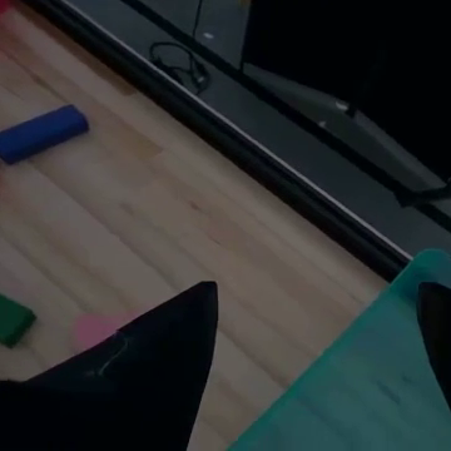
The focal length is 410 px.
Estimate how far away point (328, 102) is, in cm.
181.7
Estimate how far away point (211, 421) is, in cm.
26.5
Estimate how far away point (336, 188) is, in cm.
159.0
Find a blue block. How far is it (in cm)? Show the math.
Location: (43, 132)
Edges: (33, 119), (45, 148)
Span in pixels = √((45 - 33)² + (148 - 119)²) = 31 px
Real span ≈ 2.7 cm
Distance from the camera = focal length · real span / span in pixels = 410 · 2.7 / 31 = 35.7 cm
